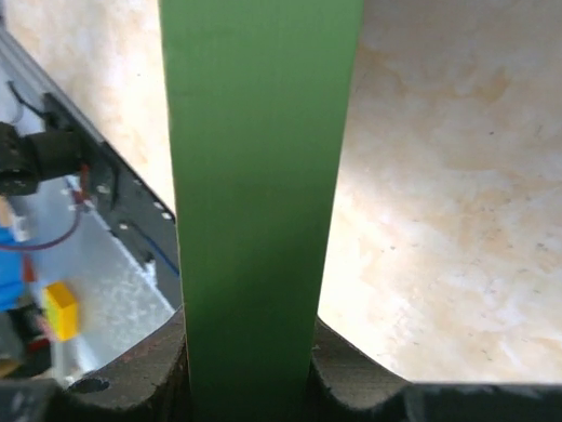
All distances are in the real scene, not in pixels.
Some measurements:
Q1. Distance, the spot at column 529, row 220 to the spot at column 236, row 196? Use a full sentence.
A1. distance from the spot at column 529, row 220 to the spot at column 236, row 196 is roughly 0.234 metres

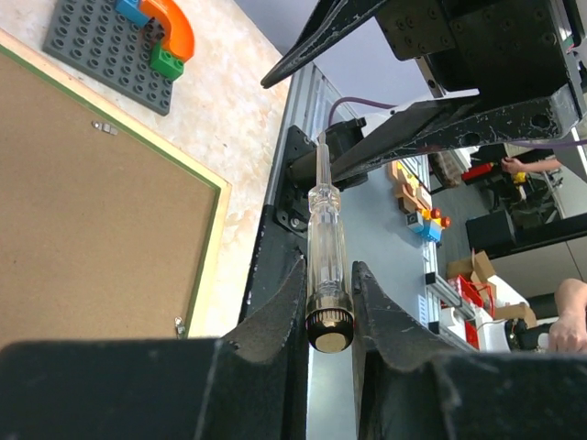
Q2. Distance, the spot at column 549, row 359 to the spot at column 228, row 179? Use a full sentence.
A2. distance from the spot at column 549, row 359 to the spot at column 228, row 179 is roughly 0.517 metres

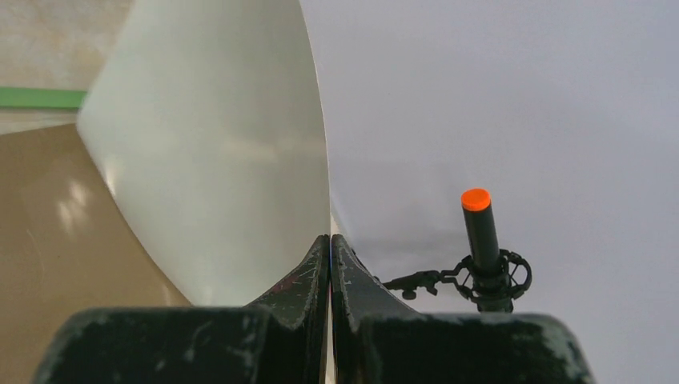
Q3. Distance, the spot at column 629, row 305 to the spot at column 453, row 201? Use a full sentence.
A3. distance from the spot at column 629, row 305 to the spot at column 453, row 201 is roughly 0.266 metres

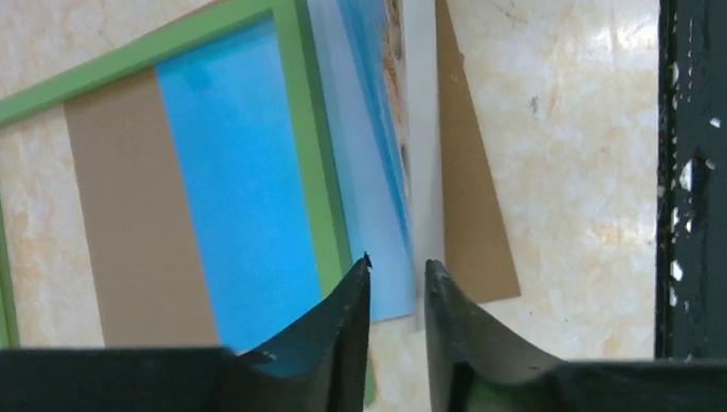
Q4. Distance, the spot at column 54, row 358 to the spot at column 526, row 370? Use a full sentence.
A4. distance from the spot at column 54, row 358 to the spot at column 526, row 370 is roughly 0.059 metres

